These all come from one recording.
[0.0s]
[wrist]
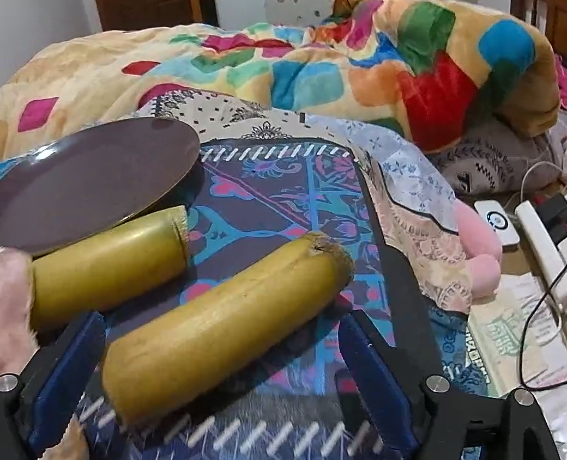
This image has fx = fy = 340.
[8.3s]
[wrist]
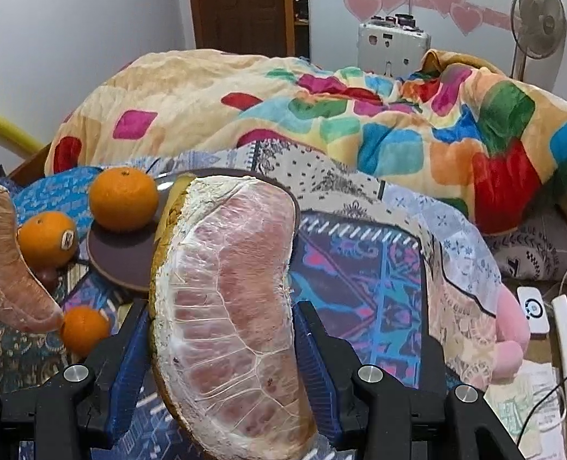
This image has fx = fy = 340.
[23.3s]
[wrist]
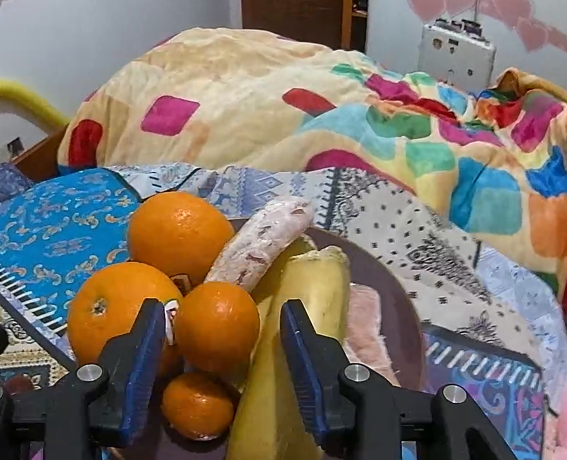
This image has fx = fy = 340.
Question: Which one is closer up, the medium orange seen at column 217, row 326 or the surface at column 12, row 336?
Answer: the medium orange seen at column 217, row 326

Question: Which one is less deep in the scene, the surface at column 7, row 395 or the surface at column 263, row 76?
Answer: the surface at column 7, row 395

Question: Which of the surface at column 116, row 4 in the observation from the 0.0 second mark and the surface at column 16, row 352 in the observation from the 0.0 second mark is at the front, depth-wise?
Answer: the surface at column 16, row 352 in the observation from the 0.0 second mark

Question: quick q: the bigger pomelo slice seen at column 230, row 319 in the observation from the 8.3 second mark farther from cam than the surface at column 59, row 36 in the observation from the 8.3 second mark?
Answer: no

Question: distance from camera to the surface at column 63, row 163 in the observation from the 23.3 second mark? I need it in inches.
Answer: 22.7 inches

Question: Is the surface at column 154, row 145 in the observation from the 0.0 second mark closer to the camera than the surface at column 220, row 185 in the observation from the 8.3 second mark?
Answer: no

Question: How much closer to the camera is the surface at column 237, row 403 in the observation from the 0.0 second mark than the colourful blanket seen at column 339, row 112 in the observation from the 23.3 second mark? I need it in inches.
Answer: 13.3 inches

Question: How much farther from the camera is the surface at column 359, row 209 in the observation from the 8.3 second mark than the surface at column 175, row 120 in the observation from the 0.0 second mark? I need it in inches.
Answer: 2.1 inches

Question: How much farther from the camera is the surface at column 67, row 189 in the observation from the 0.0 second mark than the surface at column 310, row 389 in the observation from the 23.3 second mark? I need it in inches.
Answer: 5.9 inches

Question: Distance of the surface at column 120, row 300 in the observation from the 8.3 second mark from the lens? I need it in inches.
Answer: 9.2 inches

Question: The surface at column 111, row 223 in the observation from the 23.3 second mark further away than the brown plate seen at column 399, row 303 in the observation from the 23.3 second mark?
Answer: yes

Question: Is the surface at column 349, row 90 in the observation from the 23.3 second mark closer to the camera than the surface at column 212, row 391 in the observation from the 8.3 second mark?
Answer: no

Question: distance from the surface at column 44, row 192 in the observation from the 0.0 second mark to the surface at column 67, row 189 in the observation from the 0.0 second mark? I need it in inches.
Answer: 0.9 inches

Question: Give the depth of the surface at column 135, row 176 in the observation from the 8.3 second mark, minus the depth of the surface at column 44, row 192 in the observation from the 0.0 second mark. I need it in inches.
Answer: 2.0 inches

